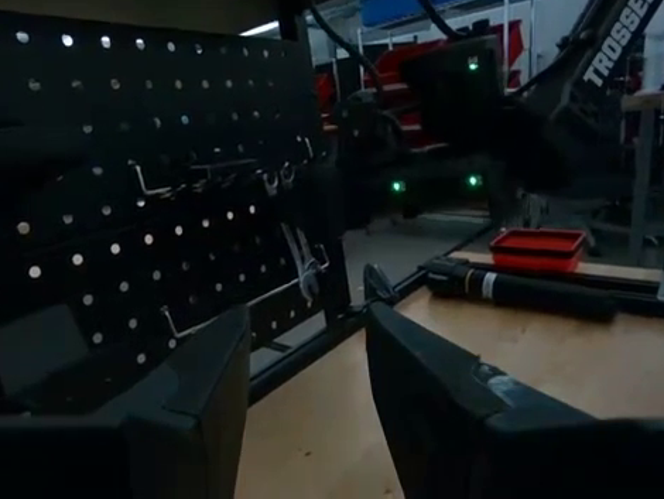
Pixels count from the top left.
Is the black perforated peg board at (3, 88) less than 20 centimetres from the gripper's fingertips?
nope

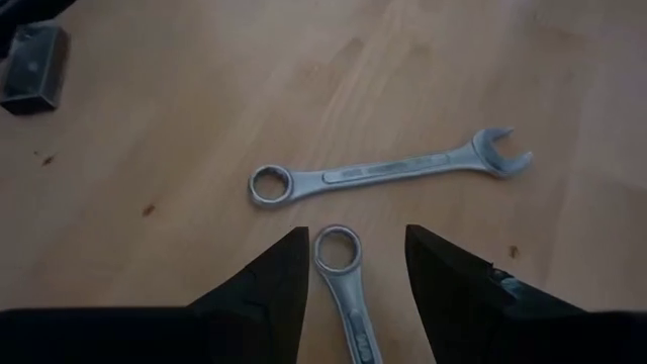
Is the wrench at (477, 157) less than 7 centimetres from the gripper's fingertips?
nope

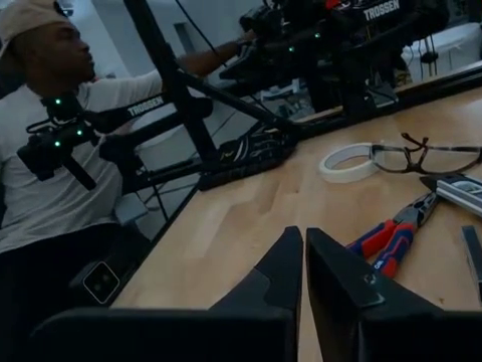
Is the slim dark bar at (481, 272) less than 42 centimetres from the gripper's fingertips?
yep

